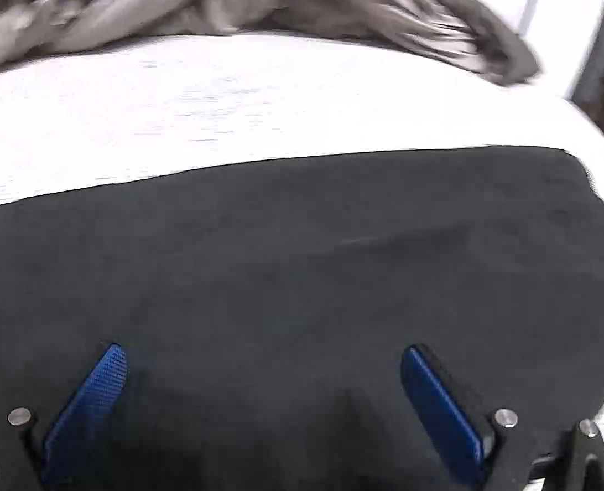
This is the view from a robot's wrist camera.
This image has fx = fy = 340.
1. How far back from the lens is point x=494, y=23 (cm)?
about 65 cm
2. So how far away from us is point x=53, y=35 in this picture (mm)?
about 416 mm
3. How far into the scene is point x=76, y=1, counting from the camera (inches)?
about 15 in
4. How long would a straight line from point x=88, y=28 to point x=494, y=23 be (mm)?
about 927 mm
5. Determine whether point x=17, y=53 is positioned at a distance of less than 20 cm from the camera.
no
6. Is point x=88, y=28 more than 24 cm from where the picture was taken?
yes
